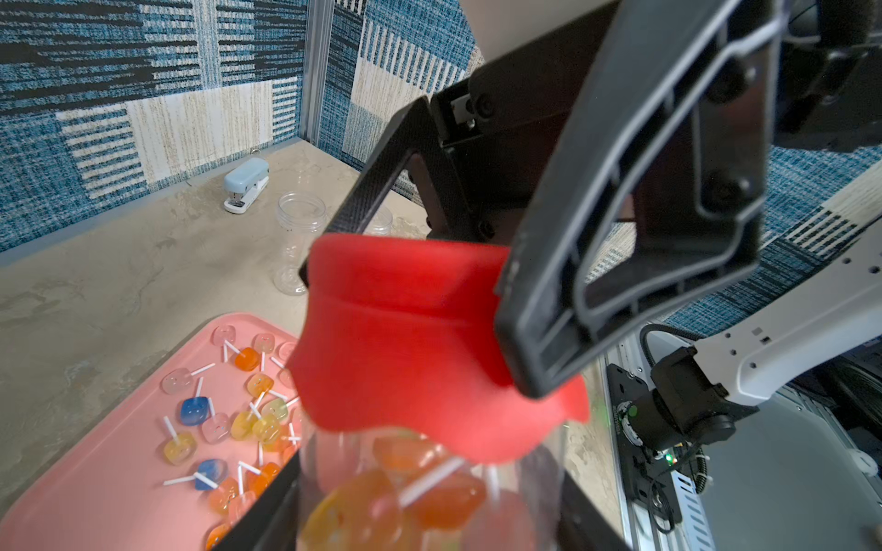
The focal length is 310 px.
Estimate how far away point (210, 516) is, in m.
0.238
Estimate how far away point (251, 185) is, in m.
0.469
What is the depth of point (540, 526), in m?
0.062
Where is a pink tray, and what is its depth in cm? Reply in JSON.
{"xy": [99, 502], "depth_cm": 22.6}
